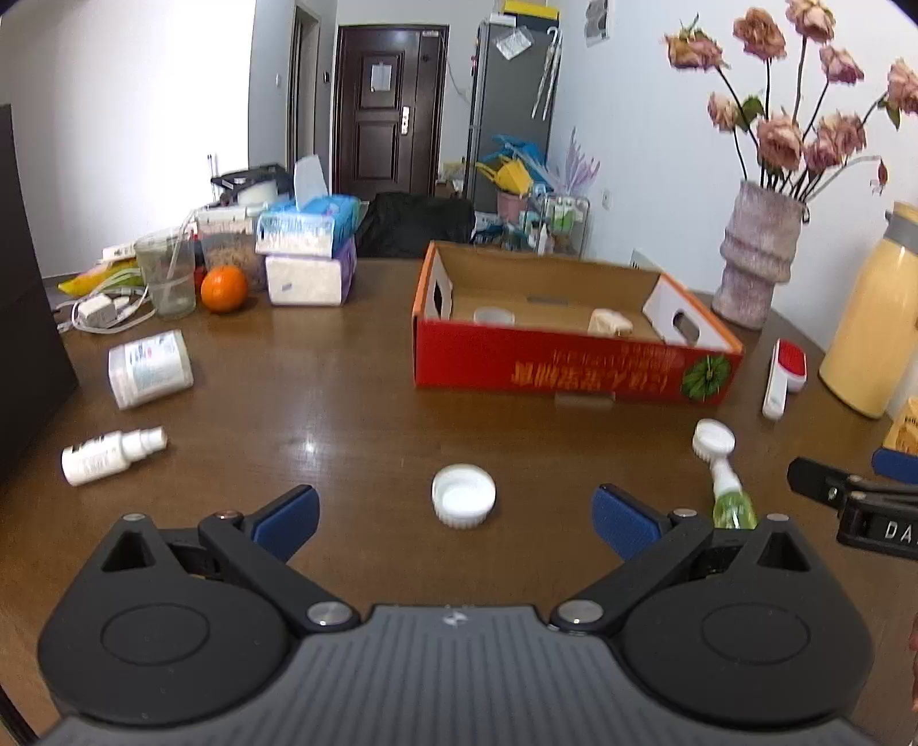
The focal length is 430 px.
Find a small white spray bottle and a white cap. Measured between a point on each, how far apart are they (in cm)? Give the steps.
Small white spray bottle: pixel (108, 449), depth ≈ 24.4 cm
White cap: pixel (463, 504), depth ≈ 26.4 cm
Gap across the image ≈ 27.0 cm
Depth gap = 26.4 − 24.4 = 2.0 cm
Total distance = √(gap across the image² + depth gap²) = √(27.0² + 2.0²) = 27.1 cm
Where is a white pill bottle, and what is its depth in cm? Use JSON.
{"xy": [148, 368], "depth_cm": 31.6}
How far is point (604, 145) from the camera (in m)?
1.764
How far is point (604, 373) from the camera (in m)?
0.374
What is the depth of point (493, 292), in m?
0.566
